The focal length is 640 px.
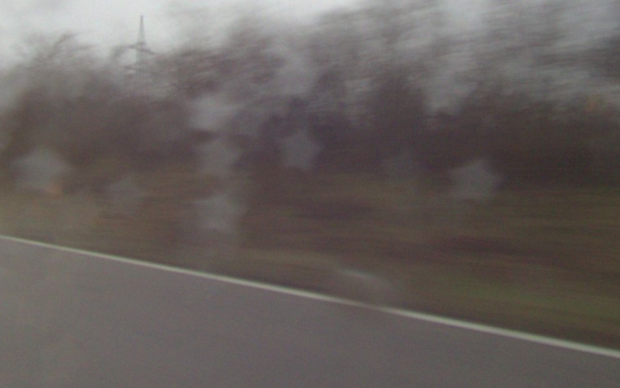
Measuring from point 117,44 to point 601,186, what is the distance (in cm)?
1533

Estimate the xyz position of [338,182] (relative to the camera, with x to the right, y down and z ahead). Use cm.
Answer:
(48, -19, 1102)

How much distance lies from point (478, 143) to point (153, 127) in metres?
7.95

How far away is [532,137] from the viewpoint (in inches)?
372

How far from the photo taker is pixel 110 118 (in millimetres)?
18060

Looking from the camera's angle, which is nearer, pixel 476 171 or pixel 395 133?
pixel 476 171

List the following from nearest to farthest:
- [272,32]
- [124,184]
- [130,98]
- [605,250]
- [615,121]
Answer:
[605,250]
[615,121]
[272,32]
[124,184]
[130,98]

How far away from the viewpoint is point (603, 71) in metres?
8.89

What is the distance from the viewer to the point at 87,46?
58.7 ft

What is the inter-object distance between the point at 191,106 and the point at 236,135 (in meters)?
1.62

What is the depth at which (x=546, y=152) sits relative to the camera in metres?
9.45

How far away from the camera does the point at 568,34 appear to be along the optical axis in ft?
30.6

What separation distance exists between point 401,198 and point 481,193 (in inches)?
47.0

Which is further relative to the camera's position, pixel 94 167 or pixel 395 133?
pixel 94 167

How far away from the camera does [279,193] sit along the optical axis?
11480mm

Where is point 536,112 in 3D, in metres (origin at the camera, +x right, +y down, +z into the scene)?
(3.32, -1.19, 9.66)

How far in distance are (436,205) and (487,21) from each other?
10.2ft

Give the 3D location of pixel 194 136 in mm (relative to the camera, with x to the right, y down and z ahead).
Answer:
(-2656, -1286, 14451)

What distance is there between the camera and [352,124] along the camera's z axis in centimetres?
1200

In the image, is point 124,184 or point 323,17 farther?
point 124,184

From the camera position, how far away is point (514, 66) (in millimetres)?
10501

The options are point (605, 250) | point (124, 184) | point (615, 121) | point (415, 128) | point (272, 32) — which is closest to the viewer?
point (605, 250)

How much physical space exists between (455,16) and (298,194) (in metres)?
4.04
